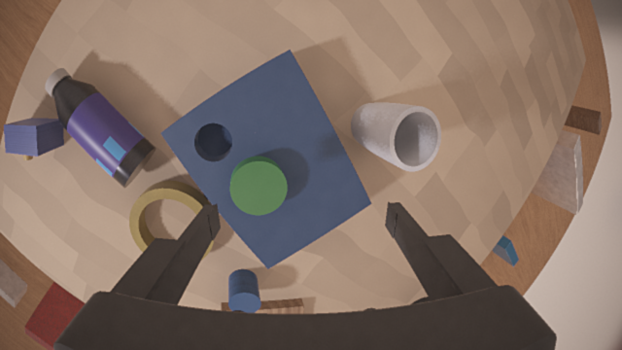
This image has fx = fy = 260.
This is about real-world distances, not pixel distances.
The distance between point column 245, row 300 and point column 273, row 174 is 16.6cm.
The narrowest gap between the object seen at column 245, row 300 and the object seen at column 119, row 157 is 16.6cm.
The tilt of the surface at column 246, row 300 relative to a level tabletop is 0 deg.
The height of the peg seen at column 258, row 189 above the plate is 1.7cm.
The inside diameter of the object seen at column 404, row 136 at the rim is 4.9cm.
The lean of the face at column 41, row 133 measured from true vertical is 2 deg.
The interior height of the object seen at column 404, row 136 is 8.3cm.
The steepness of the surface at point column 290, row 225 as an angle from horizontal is 0 deg.
